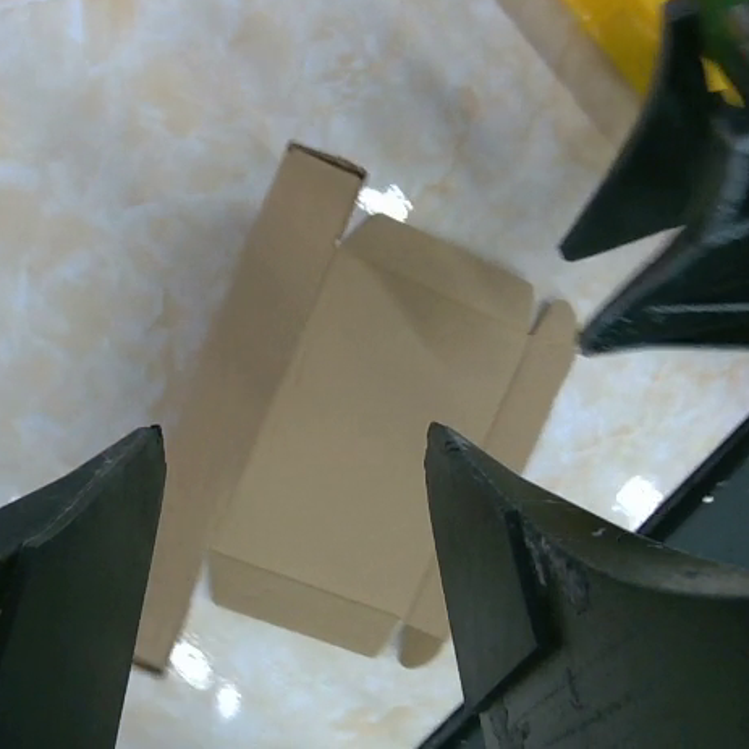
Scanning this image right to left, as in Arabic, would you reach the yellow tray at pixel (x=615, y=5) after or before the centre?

before

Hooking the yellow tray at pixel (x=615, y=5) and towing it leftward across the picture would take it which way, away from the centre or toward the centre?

toward the centre

